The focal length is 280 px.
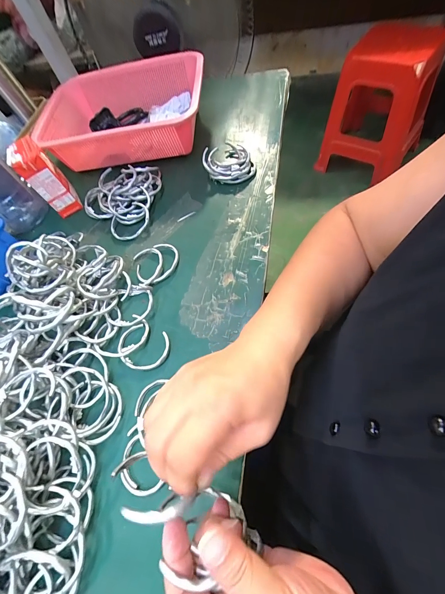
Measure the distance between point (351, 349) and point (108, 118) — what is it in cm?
58.2

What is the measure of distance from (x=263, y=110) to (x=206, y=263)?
34.9cm

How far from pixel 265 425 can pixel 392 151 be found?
4.790 ft

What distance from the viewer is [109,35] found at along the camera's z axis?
23.32 inches

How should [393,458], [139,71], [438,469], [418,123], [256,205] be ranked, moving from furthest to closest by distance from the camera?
[418,123], [139,71], [256,205], [393,458], [438,469]

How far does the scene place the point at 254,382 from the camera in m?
0.182

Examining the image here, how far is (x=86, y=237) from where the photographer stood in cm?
45.5

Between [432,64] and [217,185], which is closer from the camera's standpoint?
[217,185]

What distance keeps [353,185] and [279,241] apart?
1.498ft

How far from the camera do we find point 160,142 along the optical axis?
0.465 m

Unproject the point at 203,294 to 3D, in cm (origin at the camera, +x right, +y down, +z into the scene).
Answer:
(-2.5, -0.3, 36.5)

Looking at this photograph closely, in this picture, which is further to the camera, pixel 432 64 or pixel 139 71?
pixel 432 64

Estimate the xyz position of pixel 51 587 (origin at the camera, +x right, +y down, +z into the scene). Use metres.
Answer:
(-0.145, 0.245, 0.235)

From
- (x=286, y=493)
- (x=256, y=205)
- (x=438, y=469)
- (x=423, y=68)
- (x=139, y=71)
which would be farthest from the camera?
(x=423, y=68)

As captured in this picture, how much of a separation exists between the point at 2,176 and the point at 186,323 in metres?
0.393

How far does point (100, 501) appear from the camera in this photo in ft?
0.916

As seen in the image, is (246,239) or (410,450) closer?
(410,450)

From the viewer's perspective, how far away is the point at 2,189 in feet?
1.487

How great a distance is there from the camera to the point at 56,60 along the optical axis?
515 mm

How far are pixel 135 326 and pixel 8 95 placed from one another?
54.6 centimetres

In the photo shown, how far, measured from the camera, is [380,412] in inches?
7.20

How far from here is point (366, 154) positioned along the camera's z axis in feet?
3.883

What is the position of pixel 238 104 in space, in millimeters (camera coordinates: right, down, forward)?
(30, -366, 532)
